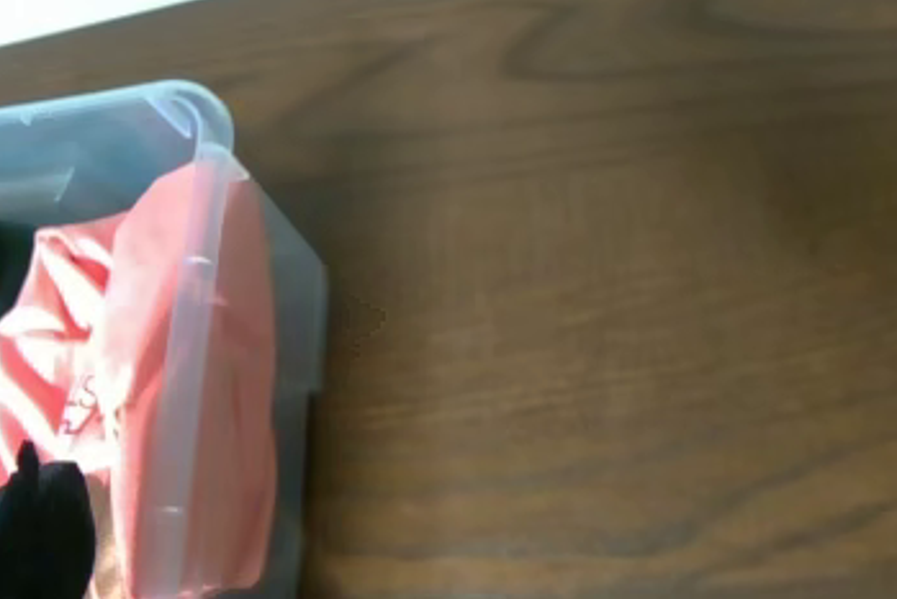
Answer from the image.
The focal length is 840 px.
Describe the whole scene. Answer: A clear container holding pink fabric sits at the left on a brown wood-grain surface. The rest of the surface to the right is empty. A dark shape, possibly part of a gripper, shows at the lower left edge.
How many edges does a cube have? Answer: A cube has twelve edges.
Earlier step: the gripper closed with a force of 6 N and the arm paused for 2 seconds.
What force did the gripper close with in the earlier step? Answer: The gripper closed with a force of 6 N.
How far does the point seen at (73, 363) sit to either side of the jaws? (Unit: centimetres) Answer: 16.1 cm to the left.
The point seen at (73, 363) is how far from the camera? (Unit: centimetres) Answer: 31.1 cm.
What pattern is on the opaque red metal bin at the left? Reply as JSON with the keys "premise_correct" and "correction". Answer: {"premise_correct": false, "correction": "The bin at the left is not opaque red metal; it is a see-through container that looks like plastic."}
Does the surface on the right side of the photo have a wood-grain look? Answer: Yes, it has a visible wood-grain pattern.
